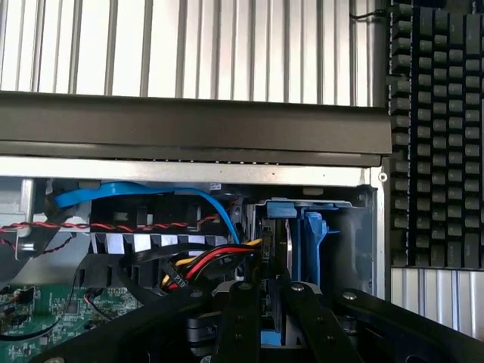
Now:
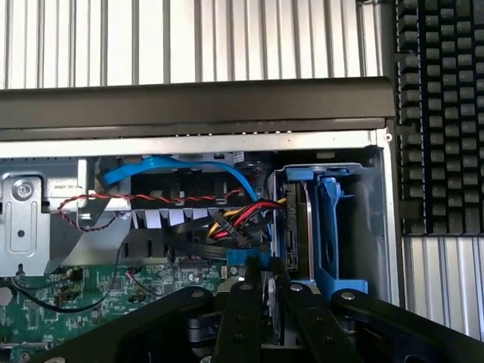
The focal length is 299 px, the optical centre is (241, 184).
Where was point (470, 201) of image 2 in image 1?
[452, 234]
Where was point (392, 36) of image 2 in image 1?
[384, 57]
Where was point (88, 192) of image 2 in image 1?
[33, 218]
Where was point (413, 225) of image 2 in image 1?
[395, 257]
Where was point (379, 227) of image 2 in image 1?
[366, 271]
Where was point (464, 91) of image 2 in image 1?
[453, 121]
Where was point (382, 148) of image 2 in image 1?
[375, 189]
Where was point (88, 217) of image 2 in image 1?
[31, 248]
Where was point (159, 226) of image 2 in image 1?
[121, 251]
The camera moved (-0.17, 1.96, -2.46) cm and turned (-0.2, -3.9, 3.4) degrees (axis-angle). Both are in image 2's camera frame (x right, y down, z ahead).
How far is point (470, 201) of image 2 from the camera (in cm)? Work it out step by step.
Match in image 1: (452, 234)
Lens distortion: small
Without the rotation = (452, 234) rotated by (0.2, 3.9, -3.4) degrees = (487, 222)
Disparity in y = 222 - 201 = 21 px
Pixels from centre = 222 - 184 = 38 px
Depth = (focal length * move down - pixels from centre * move ahead) / disparity = (299 * 1.96 - 38 * (-2.46)) / 21 = (586.04 - (-93.48)) / 21 = 679.52 / 21 = 32.4 cm
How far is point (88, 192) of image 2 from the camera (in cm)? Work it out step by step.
Match in image 1: (33, 218)
Lens distortion: small
Without the rotation = (33, 218) rotated by (0.2, 3.9, -3.4) degrees = (64, 227)
Disparity in y = 227 - 192 = 35 px
Pixels from centre = 227 - 184 = 43 px
Depth = (focal length * move down - pixels from centre * move ahead) / disparity = (299 * 1.96 - 43 * (-2.46)) / 35 = (586.04 - (-105.78)) / 35 = 691.82 / 35 = 19.8 cm
